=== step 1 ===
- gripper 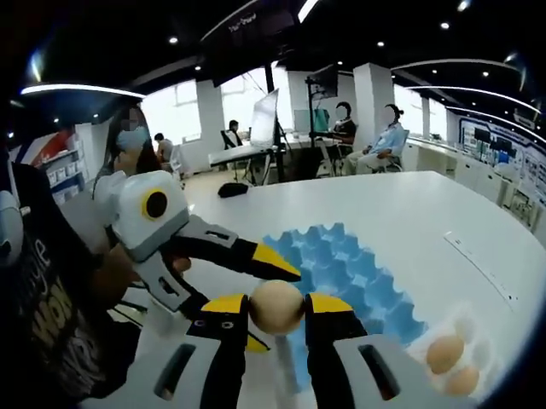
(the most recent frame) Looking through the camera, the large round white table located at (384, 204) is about 42.3 centimetres away.
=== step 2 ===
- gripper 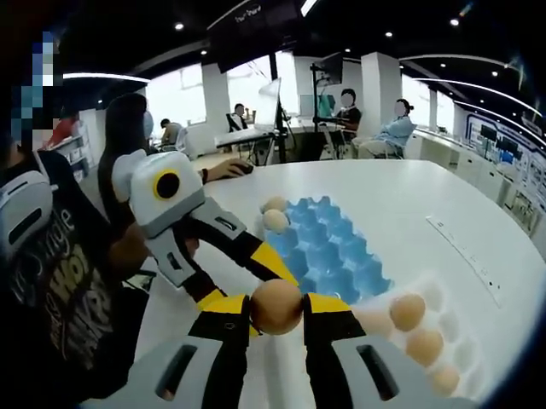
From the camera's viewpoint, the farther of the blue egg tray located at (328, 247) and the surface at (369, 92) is the surface at (369, 92).
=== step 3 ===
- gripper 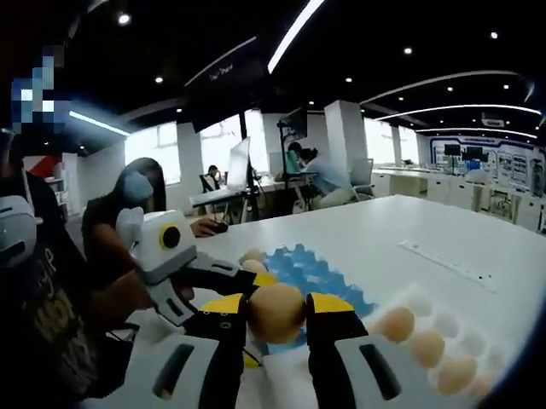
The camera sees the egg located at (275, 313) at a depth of 9.2 centimetres.
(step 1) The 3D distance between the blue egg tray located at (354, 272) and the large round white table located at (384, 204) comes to 30.4 centimetres.
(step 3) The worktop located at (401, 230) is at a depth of 44.8 centimetres.
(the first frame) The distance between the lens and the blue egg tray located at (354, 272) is 20.8 centimetres.
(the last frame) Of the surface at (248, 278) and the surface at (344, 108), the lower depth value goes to the surface at (248, 278).
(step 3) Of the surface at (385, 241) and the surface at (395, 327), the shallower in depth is the surface at (395, 327).
